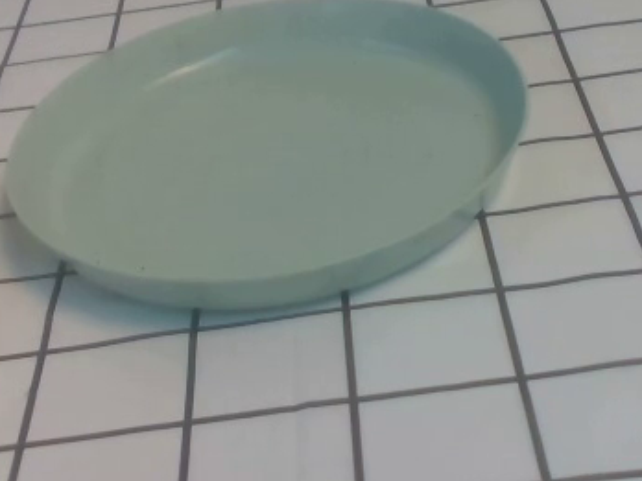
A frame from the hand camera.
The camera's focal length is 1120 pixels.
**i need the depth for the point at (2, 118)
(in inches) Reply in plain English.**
Relative to the camera, the point at (2, 118) sits at a depth of 19.1 in.

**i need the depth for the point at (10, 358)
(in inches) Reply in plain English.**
Relative to the camera, the point at (10, 358) sits at a depth of 14.2 in.

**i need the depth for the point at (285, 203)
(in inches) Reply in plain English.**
Relative to the camera, the point at (285, 203) sits at a depth of 15.7 in.

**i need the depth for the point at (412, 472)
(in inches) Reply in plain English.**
Relative to the camera, the point at (412, 472) sits at a depth of 11.7 in.

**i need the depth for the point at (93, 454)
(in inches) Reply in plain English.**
Relative to the camera, the point at (93, 454) sits at a depth of 12.6 in.

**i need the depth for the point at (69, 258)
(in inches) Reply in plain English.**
Relative to the camera, the point at (69, 258) sits at a depth of 14.5 in.

